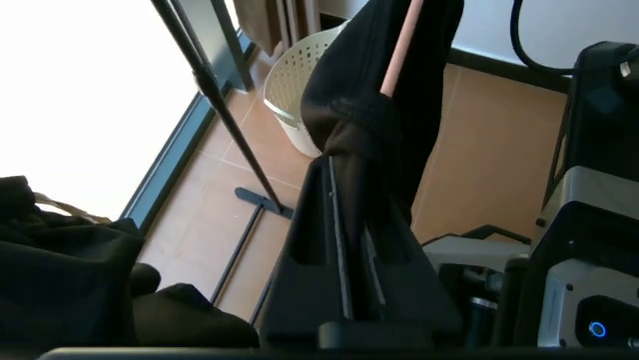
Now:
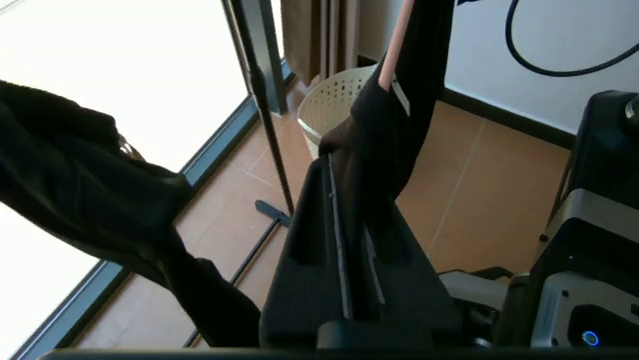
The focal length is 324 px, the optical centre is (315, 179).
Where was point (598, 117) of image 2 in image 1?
[591, 77]
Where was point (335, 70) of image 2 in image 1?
[298, 34]
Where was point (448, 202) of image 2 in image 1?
[432, 161]
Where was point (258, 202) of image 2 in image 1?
[237, 190]
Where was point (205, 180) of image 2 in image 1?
[178, 173]
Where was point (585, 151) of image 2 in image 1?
[578, 119]
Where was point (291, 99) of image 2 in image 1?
[255, 71]
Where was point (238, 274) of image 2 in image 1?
[229, 267]
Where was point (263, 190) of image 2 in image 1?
[241, 176]
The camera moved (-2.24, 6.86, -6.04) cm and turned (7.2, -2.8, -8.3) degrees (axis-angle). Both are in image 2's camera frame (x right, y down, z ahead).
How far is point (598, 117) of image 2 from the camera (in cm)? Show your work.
Match in image 1: (591, 77)
Lens distortion: small
Without the rotation = (591, 77) rotated by (-7.2, 2.8, 8.3) degrees = (622, 159)
Disparity in y = 159 - 117 = 42 px
Pixels from centre = 159 - 179 = -20 px
Depth = (focal length * move down - pixels from centre * move ahead) / disparity = (324 * 6.86 - (-20) * (-6.04)) / 42 = (2222.64 - 120.8) / 42 = 2101.84 / 42 = 50.0 cm
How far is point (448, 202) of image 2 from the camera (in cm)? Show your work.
Match in image 1: (432, 161)
Lens distortion: small
Without the rotation = (432, 161) rotated by (-7.2, 2.8, 8.3) degrees = (449, 220)
Disparity in y = 220 - 202 = 18 px
Pixels from centre = 220 - 179 = 41 px
Depth = (focal length * move down - pixels from centre * move ahead) / disparity = (324 * 6.86 - 41 * (-6.04)) / 18 = (2222.64 - (-247.64)) / 18 = 2470.28 / 18 = 137.2 cm
